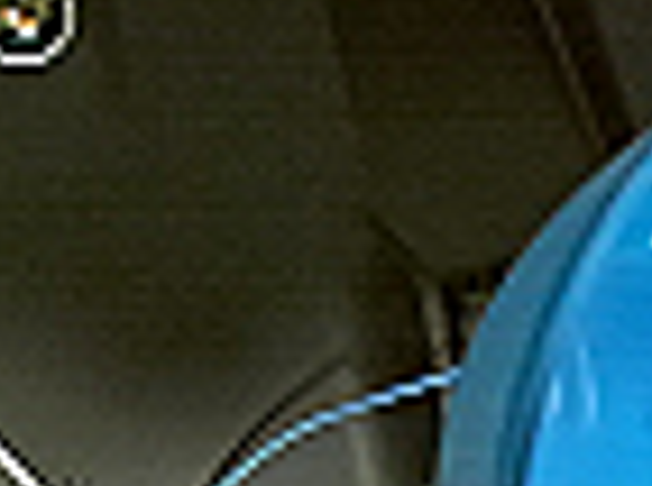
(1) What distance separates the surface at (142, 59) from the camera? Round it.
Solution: 17 in
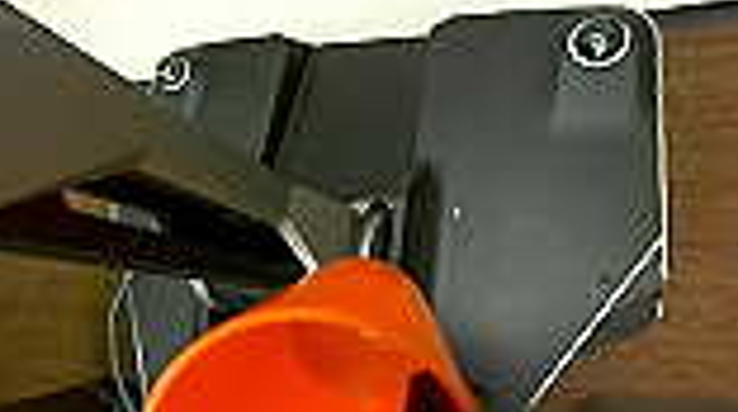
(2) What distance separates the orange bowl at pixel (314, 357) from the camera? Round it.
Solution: 7 in
